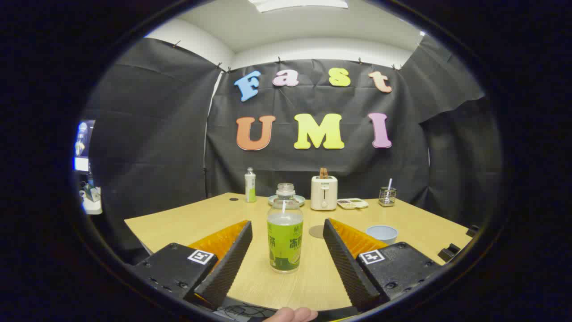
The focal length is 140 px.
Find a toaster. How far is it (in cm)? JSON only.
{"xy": [324, 192], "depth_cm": 60.6}
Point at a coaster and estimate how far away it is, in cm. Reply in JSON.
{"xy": [316, 231], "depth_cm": 39.0}
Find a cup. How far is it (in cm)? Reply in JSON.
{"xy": [381, 234], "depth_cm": 21.4}
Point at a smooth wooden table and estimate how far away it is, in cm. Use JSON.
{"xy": [178, 223], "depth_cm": 32.5}
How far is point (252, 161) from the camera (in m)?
0.97
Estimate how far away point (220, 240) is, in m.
0.09
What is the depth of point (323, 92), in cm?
93.3
